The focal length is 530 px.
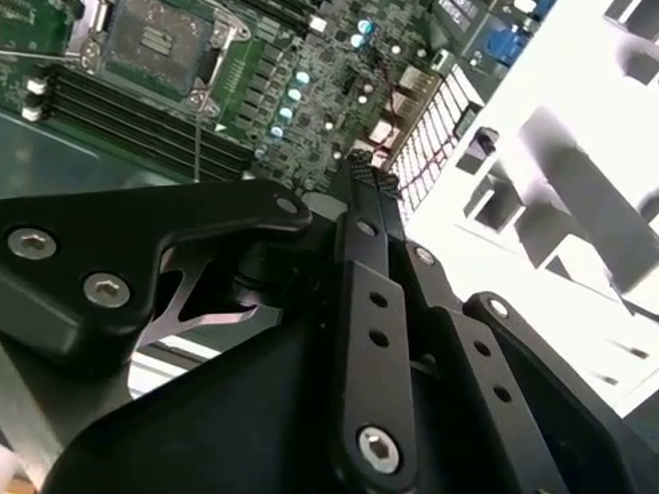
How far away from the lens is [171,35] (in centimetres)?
32.2

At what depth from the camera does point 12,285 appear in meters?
0.067

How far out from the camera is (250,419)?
68mm

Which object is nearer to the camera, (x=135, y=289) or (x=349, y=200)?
(x=135, y=289)

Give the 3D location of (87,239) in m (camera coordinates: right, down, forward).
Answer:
(-0.036, -0.001, 0.079)

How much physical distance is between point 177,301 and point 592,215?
1.001ft

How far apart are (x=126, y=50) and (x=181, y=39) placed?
0.120ft

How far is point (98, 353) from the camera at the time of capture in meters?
0.070

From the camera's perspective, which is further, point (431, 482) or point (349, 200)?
point (349, 200)

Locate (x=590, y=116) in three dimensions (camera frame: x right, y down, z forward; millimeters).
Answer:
(179, -90, 362)

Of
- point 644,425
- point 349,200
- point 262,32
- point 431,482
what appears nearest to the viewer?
point 431,482

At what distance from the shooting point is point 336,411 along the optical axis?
66 mm

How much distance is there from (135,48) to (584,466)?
1.084ft

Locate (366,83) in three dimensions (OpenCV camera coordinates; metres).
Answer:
(0.024, -0.104, 0.333)

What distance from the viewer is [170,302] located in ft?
0.312

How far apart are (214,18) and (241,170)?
10.2 cm

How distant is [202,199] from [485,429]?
6.3cm

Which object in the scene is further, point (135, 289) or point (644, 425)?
point (644, 425)

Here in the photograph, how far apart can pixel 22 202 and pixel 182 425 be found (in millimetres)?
44

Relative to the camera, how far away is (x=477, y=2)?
23.0cm

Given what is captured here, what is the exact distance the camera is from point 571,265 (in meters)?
0.432

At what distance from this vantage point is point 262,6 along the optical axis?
1.025 feet

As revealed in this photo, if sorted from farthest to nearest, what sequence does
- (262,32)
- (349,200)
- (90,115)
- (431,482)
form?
1. (90,115)
2. (262,32)
3. (349,200)
4. (431,482)
